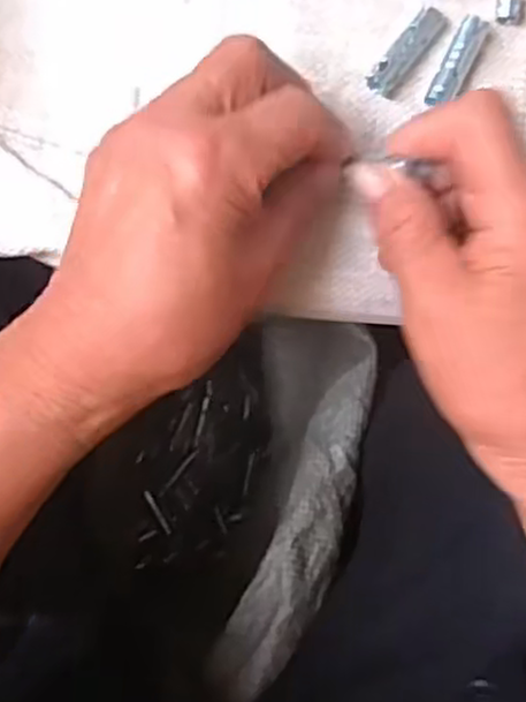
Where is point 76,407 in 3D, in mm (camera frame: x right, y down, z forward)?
(-57, 17, 267)

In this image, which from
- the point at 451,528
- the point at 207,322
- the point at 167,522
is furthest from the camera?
the point at 167,522

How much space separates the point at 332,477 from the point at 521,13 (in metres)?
0.272

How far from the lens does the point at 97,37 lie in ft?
1.089

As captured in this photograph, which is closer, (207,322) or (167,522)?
(207,322)

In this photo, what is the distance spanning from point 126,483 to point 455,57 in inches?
16.89

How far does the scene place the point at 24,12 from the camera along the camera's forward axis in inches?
13.01

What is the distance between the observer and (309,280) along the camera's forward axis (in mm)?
319

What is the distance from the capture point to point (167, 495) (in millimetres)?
658

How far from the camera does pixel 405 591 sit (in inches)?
15.45

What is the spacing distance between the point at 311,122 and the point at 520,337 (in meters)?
0.097

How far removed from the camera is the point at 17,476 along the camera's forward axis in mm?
266

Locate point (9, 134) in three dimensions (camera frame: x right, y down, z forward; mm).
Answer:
(-96, -82, 327)

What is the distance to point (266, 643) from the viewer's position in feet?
1.527

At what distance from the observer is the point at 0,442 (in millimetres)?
263

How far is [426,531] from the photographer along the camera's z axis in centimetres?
39.0

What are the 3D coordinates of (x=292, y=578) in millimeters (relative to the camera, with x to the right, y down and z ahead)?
(17, 126, 474)

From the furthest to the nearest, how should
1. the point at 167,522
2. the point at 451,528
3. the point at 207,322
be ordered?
the point at 167,522
the point at 451,528
the point at 207,322

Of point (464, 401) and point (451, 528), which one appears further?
point (451, 528)

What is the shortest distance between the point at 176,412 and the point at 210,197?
0.415m

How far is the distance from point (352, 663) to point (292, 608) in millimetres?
66

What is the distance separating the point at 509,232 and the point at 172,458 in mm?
444
